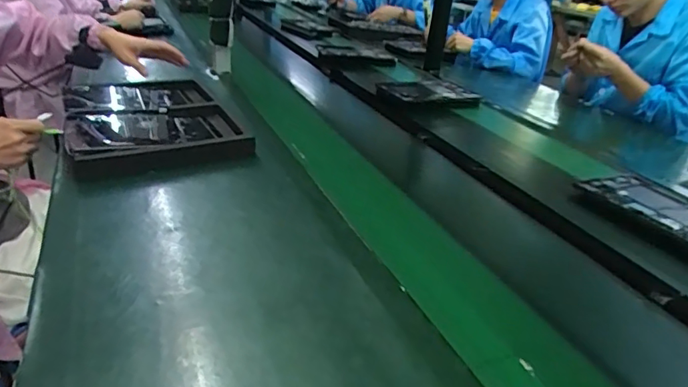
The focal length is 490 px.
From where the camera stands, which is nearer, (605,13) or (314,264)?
(314,264)

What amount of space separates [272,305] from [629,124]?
1.364 metres

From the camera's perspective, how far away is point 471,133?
3.788 ft

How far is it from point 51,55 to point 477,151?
2.969ft

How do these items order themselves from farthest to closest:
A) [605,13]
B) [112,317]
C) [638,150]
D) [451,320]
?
[605,13] → [638,150] → [451,320] → [112,317]

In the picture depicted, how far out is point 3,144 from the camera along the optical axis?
74.1cm

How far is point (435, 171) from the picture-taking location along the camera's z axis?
1036 mm

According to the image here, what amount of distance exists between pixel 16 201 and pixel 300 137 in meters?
0.577

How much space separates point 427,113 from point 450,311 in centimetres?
73.9

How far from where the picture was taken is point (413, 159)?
1.097m

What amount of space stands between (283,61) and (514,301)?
1.354 m

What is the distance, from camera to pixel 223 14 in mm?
1214

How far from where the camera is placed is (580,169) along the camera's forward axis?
106.2 centimetres

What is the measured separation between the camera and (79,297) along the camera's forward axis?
0.537 metres

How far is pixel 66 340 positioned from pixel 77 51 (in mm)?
713

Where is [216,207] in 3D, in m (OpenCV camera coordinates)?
(-0.190, 0.020, 0.736)

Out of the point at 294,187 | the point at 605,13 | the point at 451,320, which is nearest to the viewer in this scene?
the point at 451,320

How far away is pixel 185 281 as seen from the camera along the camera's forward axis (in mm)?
577

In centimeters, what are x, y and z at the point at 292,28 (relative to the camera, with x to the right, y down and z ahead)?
(-20.4, -65.0, 194.6)

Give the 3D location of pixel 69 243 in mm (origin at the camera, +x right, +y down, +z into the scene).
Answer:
(-345, 63, 622)

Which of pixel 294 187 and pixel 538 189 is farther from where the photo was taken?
pixel 538 189

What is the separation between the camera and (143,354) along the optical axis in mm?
467

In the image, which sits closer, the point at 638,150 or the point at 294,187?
the point at 294,187
